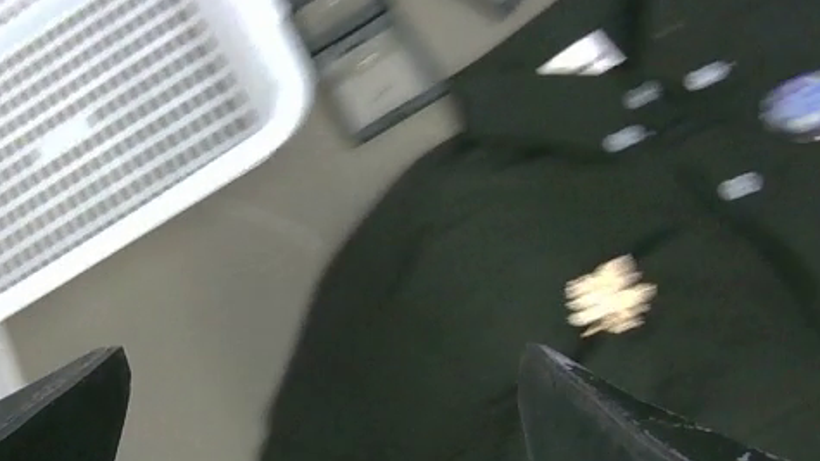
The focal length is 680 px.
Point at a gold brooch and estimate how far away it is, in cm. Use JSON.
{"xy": [610, 296], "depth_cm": 40.4}
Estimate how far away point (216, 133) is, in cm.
46.6
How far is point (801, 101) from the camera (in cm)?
39.7
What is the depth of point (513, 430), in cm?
40.6
